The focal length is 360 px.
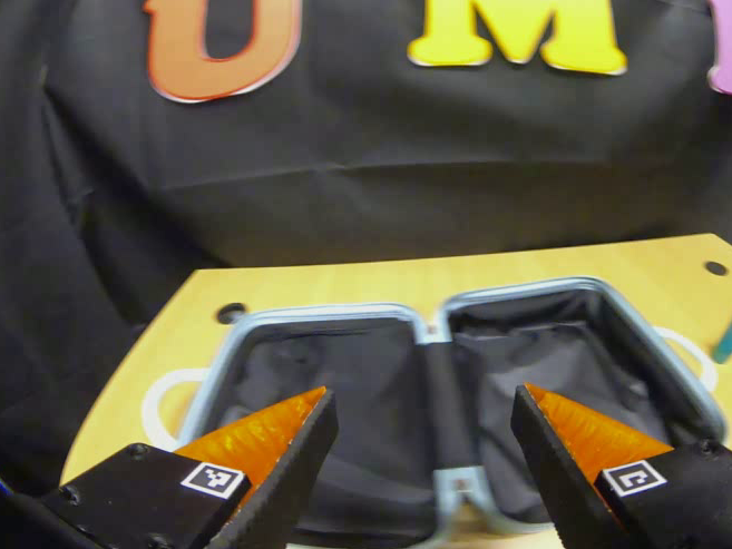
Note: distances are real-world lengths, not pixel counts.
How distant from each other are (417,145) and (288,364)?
1.151 ft

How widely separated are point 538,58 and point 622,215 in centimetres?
33.5

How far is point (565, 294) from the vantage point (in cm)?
34.8

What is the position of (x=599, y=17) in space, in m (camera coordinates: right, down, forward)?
(0.314, -0.418, 0.287)

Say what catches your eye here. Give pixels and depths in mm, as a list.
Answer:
- suitcase (450, 394): 245 mm

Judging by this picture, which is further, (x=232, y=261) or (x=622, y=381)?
(x=232, y=261)

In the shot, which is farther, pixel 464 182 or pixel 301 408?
pixel 464 182

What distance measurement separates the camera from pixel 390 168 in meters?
0.469

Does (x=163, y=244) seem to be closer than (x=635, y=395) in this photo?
No

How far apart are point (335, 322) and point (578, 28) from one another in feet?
1.787

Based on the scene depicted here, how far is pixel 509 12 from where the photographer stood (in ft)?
1.039

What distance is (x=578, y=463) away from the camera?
75 mm

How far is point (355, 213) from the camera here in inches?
20.25

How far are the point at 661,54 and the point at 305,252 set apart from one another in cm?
69.5

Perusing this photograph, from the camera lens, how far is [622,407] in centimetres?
23.9

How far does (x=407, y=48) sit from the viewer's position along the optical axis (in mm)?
370

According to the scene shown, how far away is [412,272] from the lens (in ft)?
1.725

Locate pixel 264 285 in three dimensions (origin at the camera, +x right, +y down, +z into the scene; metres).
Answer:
(-0.159, 0.022, 0.538)
